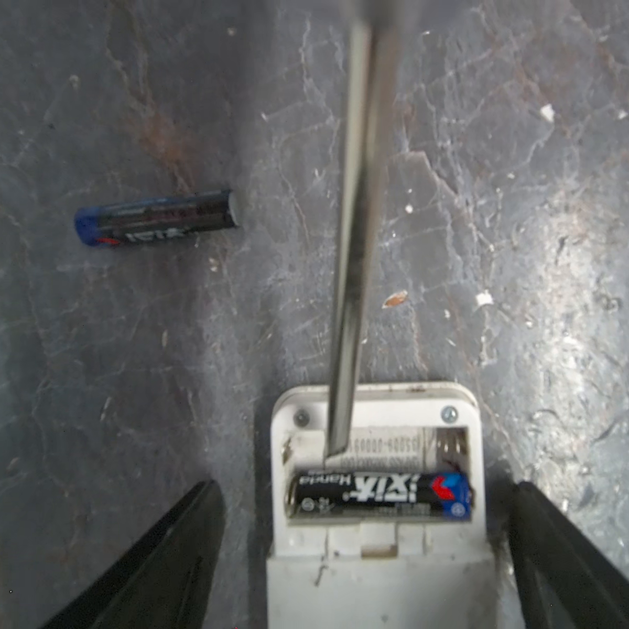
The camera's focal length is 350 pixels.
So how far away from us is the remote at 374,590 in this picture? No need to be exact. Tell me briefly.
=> The camera is separated from the remote at 374,590 by 0.08 meters.
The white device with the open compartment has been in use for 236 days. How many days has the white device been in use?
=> The white device has been in use for 236 days.
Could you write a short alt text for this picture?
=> A metal rod reaches toward an open battery compartment on a white device lying on a scuffed grey surface.
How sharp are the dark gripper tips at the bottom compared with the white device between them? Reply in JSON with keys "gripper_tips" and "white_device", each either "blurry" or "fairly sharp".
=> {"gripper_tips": "blurry", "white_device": "fairly sharp"}
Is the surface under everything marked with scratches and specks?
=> Yes, the grey surface is covered in scratches, cracks and small specks.
